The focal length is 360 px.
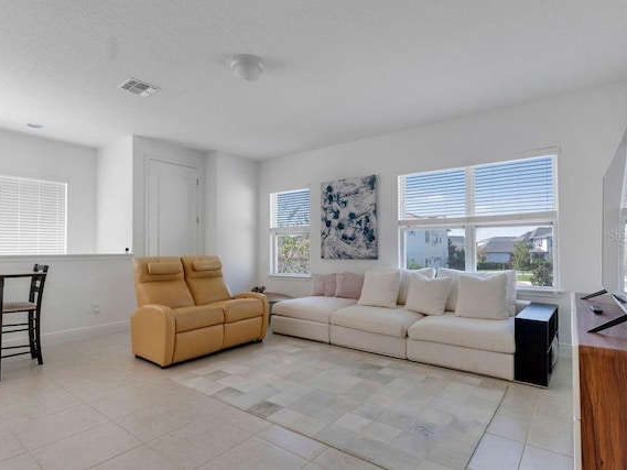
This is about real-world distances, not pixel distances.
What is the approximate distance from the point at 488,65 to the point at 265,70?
6.18ft

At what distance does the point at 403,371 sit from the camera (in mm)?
3240

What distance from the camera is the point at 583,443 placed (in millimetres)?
1081

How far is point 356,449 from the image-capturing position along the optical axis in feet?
6.58

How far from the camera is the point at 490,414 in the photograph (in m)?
2.40

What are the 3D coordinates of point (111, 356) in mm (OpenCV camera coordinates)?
(-2110, 1269, 3794)

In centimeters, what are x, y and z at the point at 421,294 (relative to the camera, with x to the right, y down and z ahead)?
(119, 65, 391)

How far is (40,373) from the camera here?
3267 millimetres

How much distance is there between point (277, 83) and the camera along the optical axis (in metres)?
3.33

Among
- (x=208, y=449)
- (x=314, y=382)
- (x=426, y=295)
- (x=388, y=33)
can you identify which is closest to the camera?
(x=208, y=449)

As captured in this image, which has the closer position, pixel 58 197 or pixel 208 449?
pixel 208 449

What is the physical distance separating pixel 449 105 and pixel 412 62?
109cm

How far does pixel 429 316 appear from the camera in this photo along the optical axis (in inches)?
148

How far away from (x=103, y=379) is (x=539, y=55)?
450cm

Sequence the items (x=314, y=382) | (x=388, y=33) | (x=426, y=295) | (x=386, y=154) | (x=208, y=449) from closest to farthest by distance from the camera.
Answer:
(x=208, y=449) → (x=388, y=33) → (x=314, y=382) → (x=426, y=295) → (x=386, y=154)

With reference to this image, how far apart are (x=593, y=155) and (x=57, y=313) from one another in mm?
6042

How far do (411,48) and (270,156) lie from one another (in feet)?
12.1

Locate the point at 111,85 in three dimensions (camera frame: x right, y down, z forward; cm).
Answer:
(-187, -139, 337)

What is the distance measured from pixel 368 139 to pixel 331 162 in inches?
27.3

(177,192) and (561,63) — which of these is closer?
(561,63)

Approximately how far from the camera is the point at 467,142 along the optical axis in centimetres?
415

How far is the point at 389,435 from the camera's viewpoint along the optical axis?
215 cm
